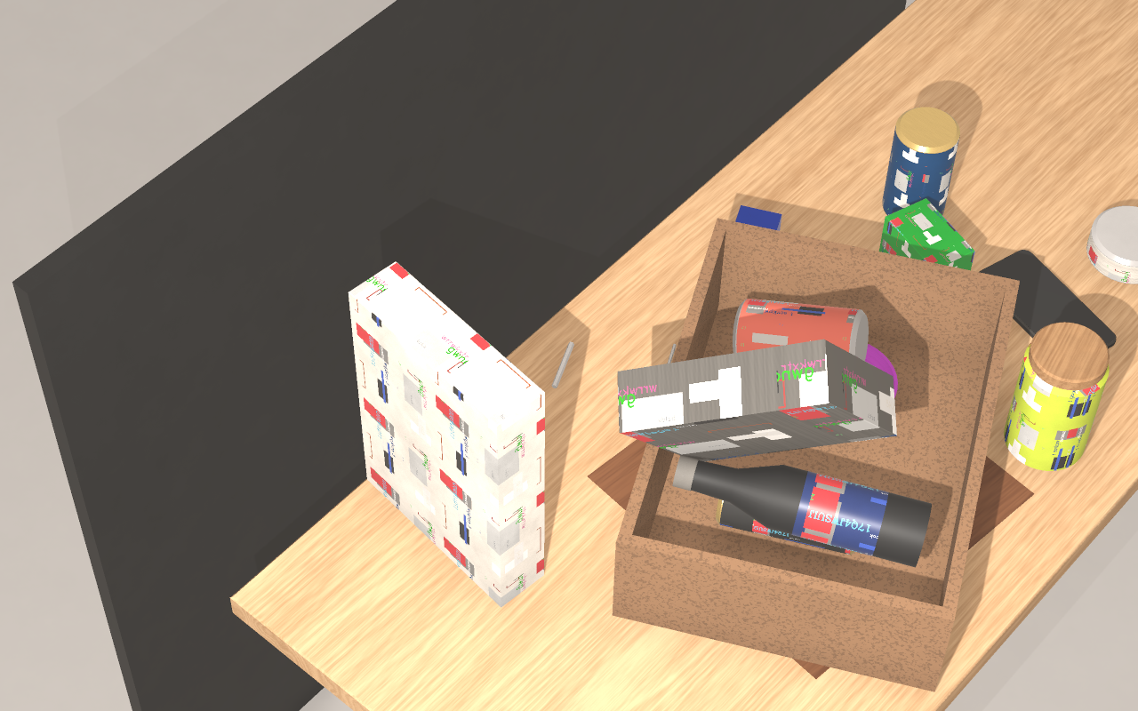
<question>Can you estimate how far the can @ [798, 326] is from the box @ [757, 402] (m)?</question>
<answer>0.28</answer>
<question>How far does the camera sit from the box @ [757, 402] (m)?</question>
<answer>1.90</answer>
<question>How far from the camera would you say the can @ [798, 326] is (m)?</question>
<answer>2.16</answer>
<question>please estimate depth for point [585, 248]
Report lengths in m.</question>
<answer>2.72</answer>
